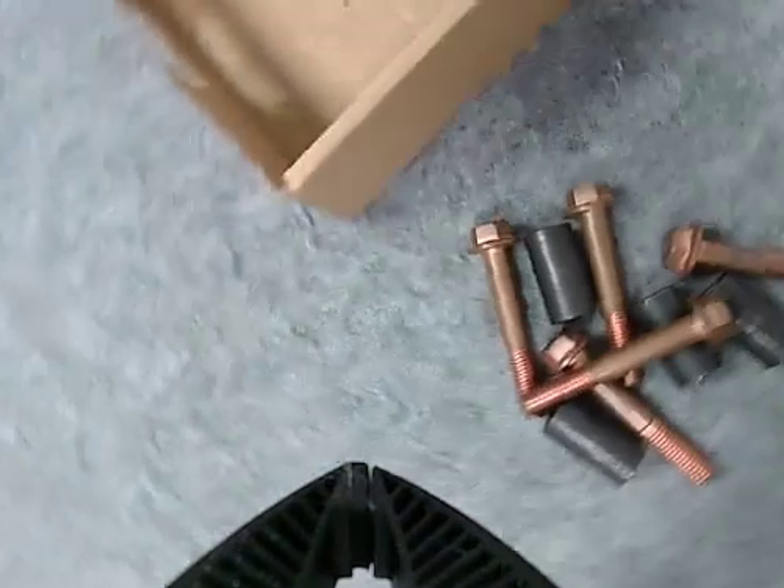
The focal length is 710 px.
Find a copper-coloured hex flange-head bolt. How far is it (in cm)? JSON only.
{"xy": [712, 321], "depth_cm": 23.8}
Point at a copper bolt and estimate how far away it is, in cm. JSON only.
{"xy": [690, 250], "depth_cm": 24.2}
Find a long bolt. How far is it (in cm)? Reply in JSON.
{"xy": [565, 352], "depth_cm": 25.9}
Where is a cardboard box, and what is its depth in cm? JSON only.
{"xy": [329, 89], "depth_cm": 28.3}
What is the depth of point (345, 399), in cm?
28.6
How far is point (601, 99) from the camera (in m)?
0.259
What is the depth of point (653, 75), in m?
0.254
